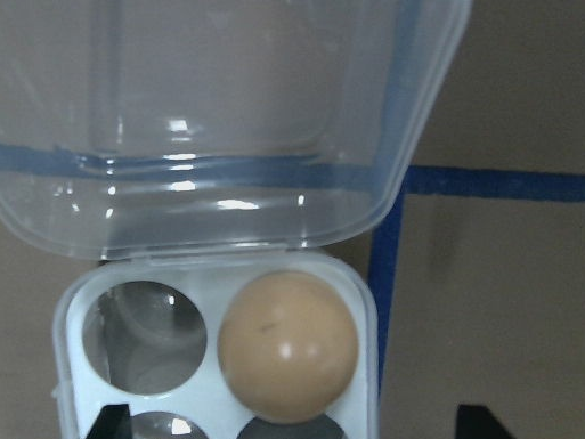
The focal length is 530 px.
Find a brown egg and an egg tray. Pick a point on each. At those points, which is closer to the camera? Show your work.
Brown egg: pixel (289, 342), depth ≈ 13.8 cm
Egg tray: pixel (220, 428), depth ≈ 17.3 cm
Compare the depths: 13.8 < 17.3
Answer: brown egg
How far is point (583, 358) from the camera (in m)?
0.20
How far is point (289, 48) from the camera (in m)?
0.18
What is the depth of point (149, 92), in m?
0.18
